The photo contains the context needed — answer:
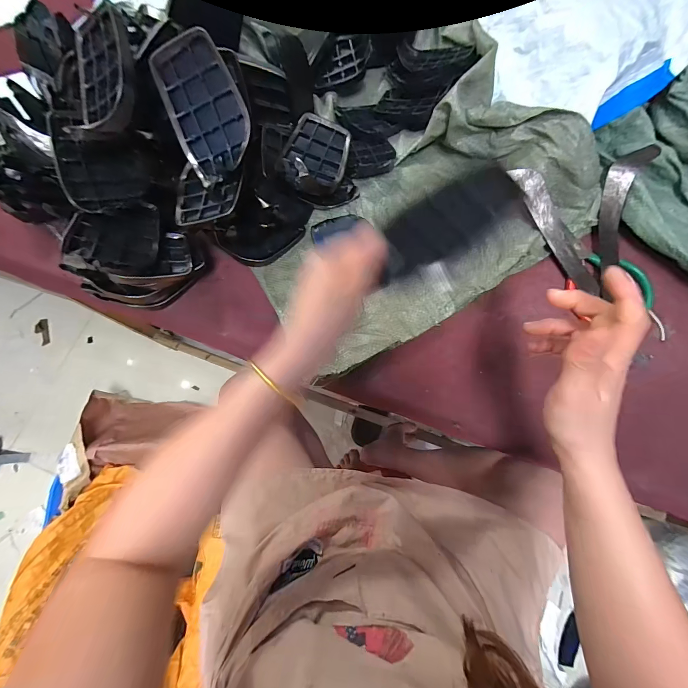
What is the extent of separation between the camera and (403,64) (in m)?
0.49

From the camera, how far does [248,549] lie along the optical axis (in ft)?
1.30

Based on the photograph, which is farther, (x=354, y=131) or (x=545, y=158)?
(x=354, y=131)

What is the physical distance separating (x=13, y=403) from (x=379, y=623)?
1.40m

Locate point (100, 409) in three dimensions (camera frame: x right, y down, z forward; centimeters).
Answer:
(-77.2, 20.9, 98.7)

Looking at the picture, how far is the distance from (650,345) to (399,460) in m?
0.53

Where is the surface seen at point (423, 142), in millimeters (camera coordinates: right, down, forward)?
(117, -297, 459)

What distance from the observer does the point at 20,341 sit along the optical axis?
3.704ft

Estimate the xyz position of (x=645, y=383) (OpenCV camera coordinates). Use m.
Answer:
(0.409, 0.054, 0.422)

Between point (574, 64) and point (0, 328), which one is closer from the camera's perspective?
point (574, 64)

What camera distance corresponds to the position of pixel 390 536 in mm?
450

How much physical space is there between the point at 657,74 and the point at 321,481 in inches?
28.69

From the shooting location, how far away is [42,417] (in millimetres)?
1059

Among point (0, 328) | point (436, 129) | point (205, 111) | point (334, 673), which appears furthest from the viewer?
point (0, 328)

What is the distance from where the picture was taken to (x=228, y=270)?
0.46m

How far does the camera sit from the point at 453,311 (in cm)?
41.1

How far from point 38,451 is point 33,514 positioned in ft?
0.69

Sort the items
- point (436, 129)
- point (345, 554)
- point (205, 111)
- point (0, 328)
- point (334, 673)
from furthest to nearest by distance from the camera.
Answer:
point (0, 328) > point (436, 129) > point (345, 554) > point (205, 111) > point (334, 673)

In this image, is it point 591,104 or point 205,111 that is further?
point 591,104

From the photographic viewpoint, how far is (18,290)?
3.639 feet

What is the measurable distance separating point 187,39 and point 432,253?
326 mm

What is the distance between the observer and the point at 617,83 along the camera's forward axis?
405mm

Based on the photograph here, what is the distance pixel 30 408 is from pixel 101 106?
3.961 feet
